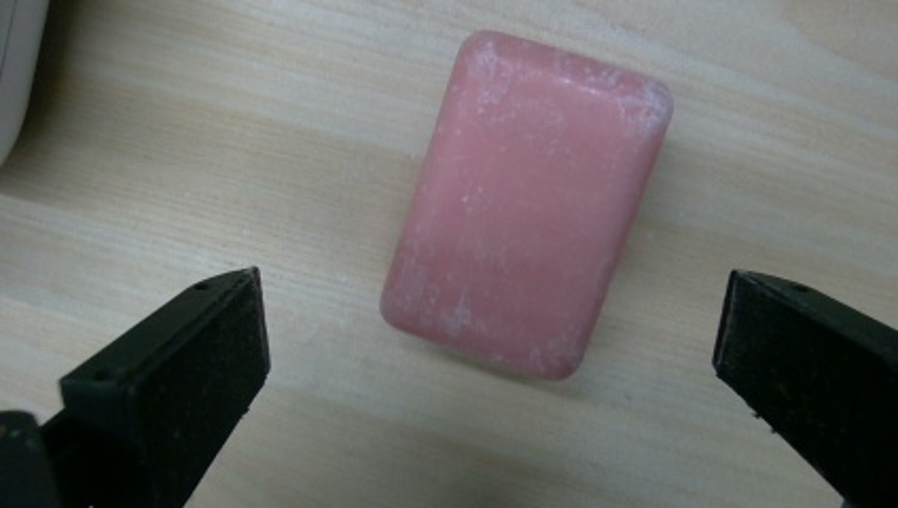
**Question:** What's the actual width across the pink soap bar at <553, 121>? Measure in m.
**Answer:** roughly 0.050 m

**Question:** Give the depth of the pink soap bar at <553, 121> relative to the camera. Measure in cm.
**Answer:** It's roughly 10.6 cm from the lens.

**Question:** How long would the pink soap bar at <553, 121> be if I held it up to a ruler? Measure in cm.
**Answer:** Probably 7.5 cm.

